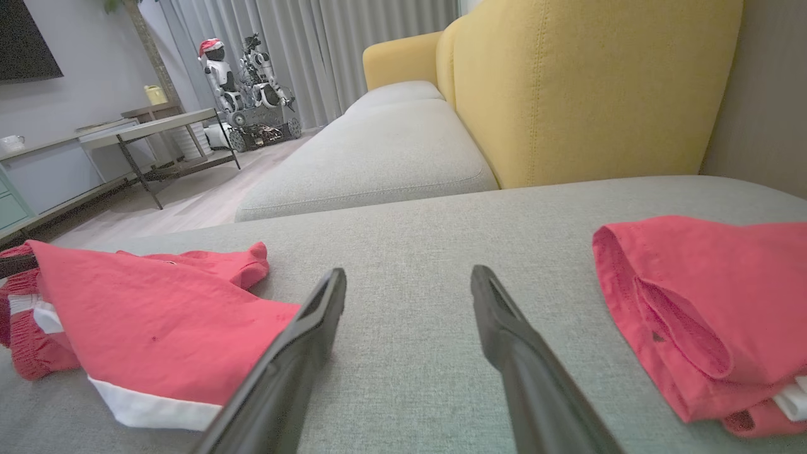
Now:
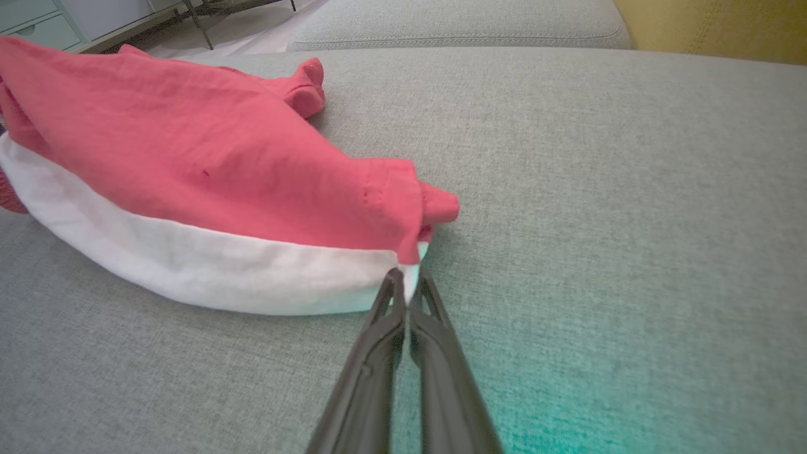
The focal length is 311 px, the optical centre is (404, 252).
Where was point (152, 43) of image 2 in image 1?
[100, 208]
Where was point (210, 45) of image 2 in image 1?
[160, 206]
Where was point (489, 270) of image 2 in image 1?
[380, 368]
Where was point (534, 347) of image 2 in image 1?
[407, 410]
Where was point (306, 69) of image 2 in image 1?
[253, 252]
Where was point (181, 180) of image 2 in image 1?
[174, 348]
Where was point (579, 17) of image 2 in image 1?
[452, 168]
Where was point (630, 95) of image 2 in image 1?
[468, 234]
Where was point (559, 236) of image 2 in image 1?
[421, 337]
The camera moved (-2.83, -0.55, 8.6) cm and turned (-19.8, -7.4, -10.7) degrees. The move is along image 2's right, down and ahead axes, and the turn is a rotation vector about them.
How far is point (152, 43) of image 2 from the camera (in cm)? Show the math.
In image 1: (100, 208)
Lens distortion: too large to triangulate
Depth by eye ≈ 199.0 cm
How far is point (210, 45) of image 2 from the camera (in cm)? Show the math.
In image 1: (160, 206)
Lens distortion: small
With the camera's turn undone = (160, 206) rotated by (19.8, 7.4, 10.7) degrees = (214, 50)
Shift in y = 50 - 45 = 5 px, too small to triangulate
Depth by eye ≈ 173.5 cm
